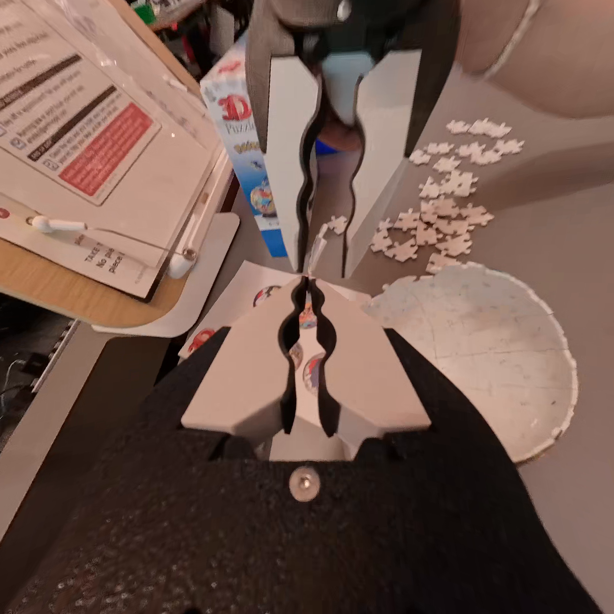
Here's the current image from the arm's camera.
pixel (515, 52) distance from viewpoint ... 7.5 in
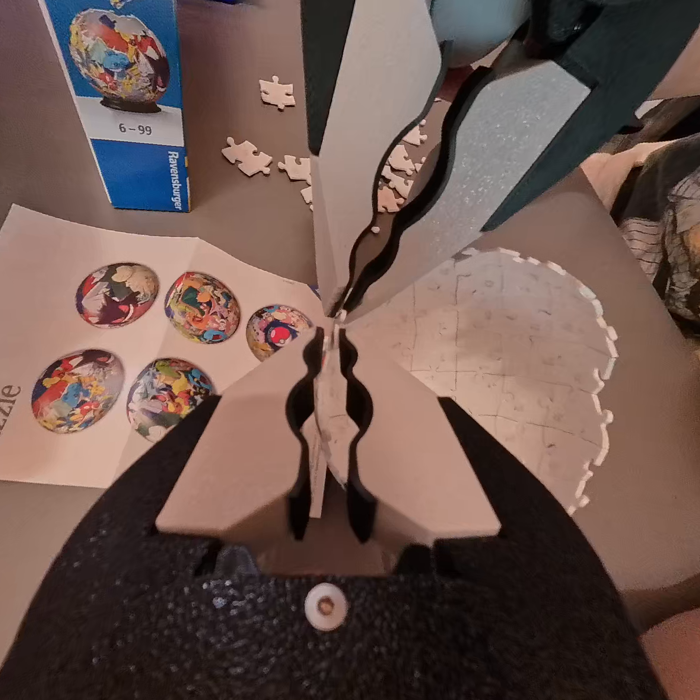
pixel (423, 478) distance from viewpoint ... 2.9 in
